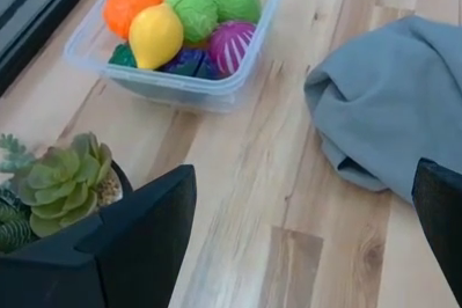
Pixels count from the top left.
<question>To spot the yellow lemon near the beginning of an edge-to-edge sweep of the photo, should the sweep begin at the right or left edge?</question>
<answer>left</answer>
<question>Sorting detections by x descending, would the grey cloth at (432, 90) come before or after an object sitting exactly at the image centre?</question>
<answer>before</answer>
